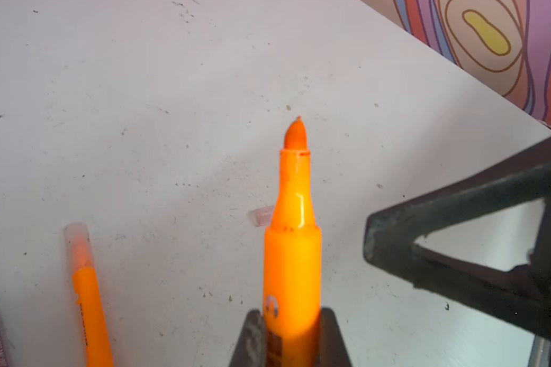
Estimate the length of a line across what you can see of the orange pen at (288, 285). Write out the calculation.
Physical size ~ 1.4 cm
Opposite edges: (263, 285), (320, 286)
Size in the image = sqrt((320 - 263)**2 + (286 - 285)**2) = 57 px
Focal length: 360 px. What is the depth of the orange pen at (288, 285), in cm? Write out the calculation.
Distance = focal length * physical size / size in the image = 360 * 1.4 / 57 = 8.8 cm
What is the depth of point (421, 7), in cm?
65.6
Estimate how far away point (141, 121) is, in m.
0.37
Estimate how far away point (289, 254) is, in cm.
8.7
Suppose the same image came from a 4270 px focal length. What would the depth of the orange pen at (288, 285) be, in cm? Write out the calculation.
Distance = focal length * physical size / size in the image = 4270 * 1.4 / 57 = 104.9 cm
